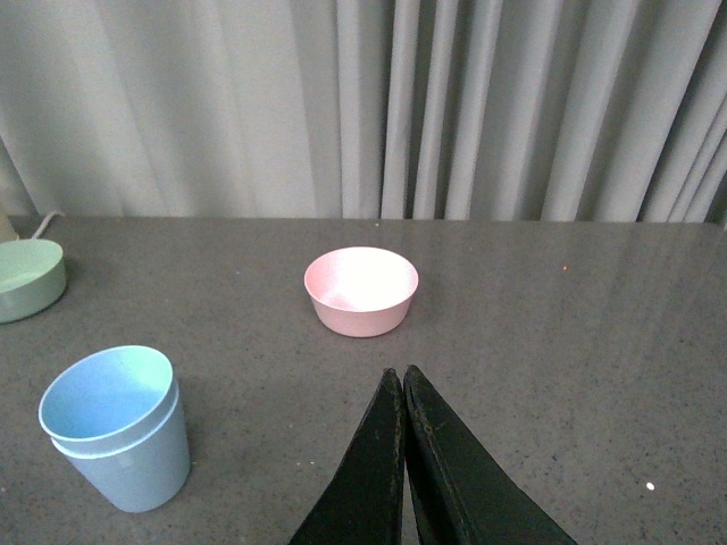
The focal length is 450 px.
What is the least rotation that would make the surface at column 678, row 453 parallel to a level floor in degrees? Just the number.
0
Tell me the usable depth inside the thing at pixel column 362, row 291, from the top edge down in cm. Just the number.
4.4
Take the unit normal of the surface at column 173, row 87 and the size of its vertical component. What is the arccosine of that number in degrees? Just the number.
87
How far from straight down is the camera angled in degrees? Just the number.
58
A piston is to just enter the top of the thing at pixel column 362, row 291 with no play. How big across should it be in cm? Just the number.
11.3
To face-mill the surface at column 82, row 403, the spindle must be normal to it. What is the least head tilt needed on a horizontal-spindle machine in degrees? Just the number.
15
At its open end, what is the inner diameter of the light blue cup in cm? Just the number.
7.1
